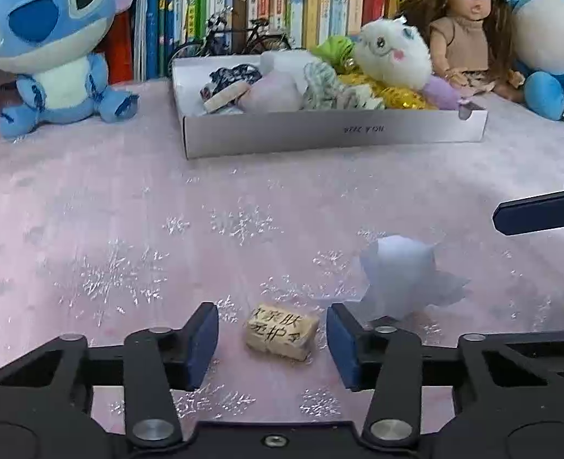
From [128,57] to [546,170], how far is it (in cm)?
49.5

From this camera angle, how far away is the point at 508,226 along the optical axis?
0.658 feet

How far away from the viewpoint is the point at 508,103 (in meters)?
0.53

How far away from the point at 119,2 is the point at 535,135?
0.51 m

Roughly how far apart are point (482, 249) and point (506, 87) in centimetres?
45.1

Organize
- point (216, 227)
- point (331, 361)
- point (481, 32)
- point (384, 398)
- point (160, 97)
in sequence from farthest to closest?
point (481, 32)
point (160, 97)
point (216, 227)
point (331, 361)
point (384, 398)

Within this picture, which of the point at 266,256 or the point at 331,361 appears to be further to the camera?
the point at 266,256

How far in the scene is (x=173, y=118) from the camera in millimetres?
374

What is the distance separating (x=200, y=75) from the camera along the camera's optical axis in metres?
0.47

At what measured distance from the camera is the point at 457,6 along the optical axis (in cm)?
47.8

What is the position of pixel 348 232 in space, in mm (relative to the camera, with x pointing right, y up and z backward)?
(40, -2, -244)

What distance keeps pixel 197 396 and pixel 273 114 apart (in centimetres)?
22.1

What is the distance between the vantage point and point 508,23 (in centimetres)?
49.2

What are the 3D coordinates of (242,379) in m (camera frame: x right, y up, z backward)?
(-0.016, -0.062, -0.158)

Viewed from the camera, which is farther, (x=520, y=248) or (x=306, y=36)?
(x=306, y=36)

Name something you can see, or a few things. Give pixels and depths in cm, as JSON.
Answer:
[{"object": "pink cloth", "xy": [60, 218], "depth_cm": 23.4}, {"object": "box", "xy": [332, 131], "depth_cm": 32.7}, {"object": "packet", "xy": [282, 332], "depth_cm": 16.6}]

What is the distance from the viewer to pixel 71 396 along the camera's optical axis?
0.07 metres

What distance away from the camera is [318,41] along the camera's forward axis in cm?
57.8
